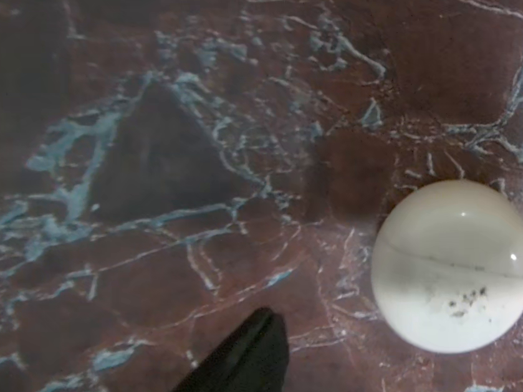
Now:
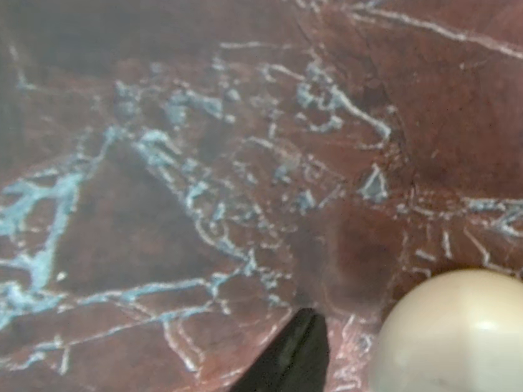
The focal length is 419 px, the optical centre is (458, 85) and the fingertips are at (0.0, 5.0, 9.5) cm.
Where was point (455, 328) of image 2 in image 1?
[439, 219]
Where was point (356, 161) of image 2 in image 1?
[357, 95]
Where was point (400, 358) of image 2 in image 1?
[397, 243]
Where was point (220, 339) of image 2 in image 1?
[237, 258]
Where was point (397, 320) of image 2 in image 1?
[390, 226]
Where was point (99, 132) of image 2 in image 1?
[138, 75]
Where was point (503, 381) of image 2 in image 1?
[479, 255]
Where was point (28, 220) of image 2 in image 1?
[68, 157]
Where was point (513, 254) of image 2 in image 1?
[483, 169]
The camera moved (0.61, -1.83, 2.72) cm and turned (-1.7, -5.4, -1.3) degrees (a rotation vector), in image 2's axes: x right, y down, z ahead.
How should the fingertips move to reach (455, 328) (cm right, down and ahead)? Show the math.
In image 1: (439, 219)
Lens distortion: small
Without the rotation = (439, 219) rotated by (1.7, 5.4, 1.3) degrees = (476, 205)
Parallax in y = 205 − 328 = -123 px
Pixels from centre = 205 − 85 = 120 px
Depth = (focal length × move down − pixels from centre × move ahead) / parallax = (419 × (-1.83) − 120 × 2.72) / (-123) = (-766.77 − 326.4) / (-123) = -1093.17 / (-123) = 8.9 cm
Right of the camera ≈ -0.1 cm
Down from the camera ≈ 4.8 cm
Offset = (right, down, depth) − fingertips = (-0.1, 4.8, 8.9) − (0.0, 5.0, 9.5) = (-0.1, -0.2, -0.6) cm
Between the fingers? yes
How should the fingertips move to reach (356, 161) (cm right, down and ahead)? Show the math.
In image 1: (357, 95)
Lens distortion: small
Without the rotation = (357, 95) rotated by (1.7, 5.4, 1.3) degrees = (398, 81)
Parallax in y = 81 − 161 = -80 px
Pixels from centre = 81 − 85 = -4 px
Depth = (focal length × move down − pixels from centre × move ahead) / parallax = (419 × (-1.83) − (-4) × 2.72) / (-80) = (-766.77 − (-10.88)) / (-80) = -755.89 / (-80) = 9.4 cm
Right of the camera = (x − centre x) × depth / focal length = (356 − 458) × 9.4 / 419 = -2.3 cm
Down from the camera = (y − centre y) × depth / focal length = (161 − 85) × 9.4 / 419 = 1.7 cm
Offset = (right, down, depth) − fingertips = (-2.3, 1.7, 9.4) − (0.0, 5.0, 9.5) = (-2.3, -3.3, -0.1) cm
Between the fingers? no
